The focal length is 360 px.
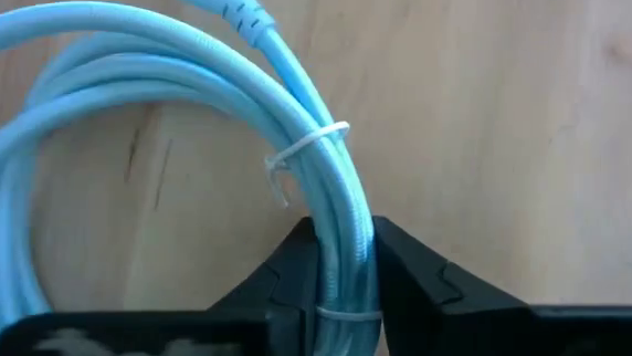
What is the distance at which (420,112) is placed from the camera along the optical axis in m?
0.117

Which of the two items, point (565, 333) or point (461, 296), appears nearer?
point (565, 333)

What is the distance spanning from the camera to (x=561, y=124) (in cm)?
11.3

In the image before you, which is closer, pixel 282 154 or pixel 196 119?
pixel 282 154

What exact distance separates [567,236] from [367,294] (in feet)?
0.226

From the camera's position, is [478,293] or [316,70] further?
[316,70]

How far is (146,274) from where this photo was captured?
11.8 cm

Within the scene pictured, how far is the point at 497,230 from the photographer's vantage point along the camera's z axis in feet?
0.368

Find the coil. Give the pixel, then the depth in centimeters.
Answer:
[208, 69], 9.7 centimeters

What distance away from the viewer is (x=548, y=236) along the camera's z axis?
0.364 ft

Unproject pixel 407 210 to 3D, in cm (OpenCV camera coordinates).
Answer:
(2.9, 1.0, 11.4)

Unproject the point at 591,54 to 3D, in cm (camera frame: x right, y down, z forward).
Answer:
(8.9, -4.0, 11.4)

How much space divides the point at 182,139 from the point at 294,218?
4.6cm

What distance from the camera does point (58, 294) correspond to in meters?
0.120

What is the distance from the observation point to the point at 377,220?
10.2 cm

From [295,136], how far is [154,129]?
0.058 metres

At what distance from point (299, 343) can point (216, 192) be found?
0.231 feet

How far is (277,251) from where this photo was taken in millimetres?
80
